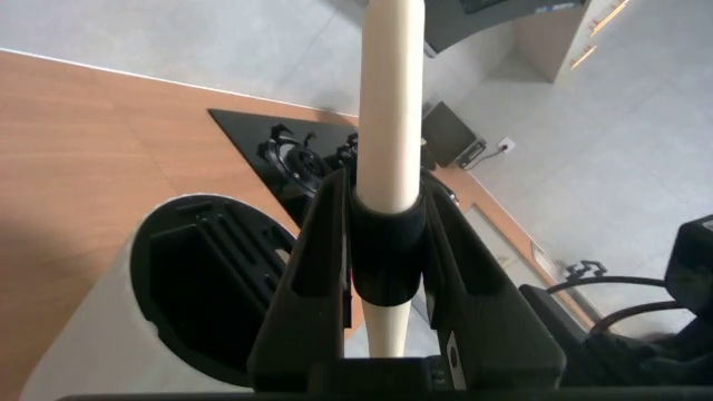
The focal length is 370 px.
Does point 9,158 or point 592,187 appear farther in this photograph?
point 592,187

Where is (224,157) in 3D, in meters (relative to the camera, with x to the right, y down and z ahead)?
(-0.247, -0.089, 0.680)

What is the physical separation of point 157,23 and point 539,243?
81.19 inches

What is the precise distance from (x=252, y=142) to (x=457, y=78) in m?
1.40

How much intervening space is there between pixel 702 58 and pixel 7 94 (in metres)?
2.44

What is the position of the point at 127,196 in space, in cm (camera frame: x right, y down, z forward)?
(-29.7, -1.0, 46.7)

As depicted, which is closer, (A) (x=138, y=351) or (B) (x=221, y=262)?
(A) (x=138, y=351)

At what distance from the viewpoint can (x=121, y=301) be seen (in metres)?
0.18

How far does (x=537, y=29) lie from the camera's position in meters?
1.60

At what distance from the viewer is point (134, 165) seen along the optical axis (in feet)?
1.68

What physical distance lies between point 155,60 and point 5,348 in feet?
1.74

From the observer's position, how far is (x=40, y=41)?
0.52 m

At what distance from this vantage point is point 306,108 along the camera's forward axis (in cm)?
107.5

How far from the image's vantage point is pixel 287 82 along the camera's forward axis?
3.049 ft

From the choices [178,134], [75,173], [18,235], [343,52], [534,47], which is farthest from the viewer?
[534,47]

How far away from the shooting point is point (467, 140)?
68.34 inches

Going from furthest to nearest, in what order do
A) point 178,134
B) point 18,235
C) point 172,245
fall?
point 178,134
point 18,235
point 172,245

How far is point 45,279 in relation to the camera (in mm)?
334

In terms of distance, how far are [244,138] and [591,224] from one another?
1.91m

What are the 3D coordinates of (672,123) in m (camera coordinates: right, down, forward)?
(1.538, -0.394, 1.717)

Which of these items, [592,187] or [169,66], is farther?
[592,187]

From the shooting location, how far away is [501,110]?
209.3cm

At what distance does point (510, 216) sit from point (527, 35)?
97.0cm
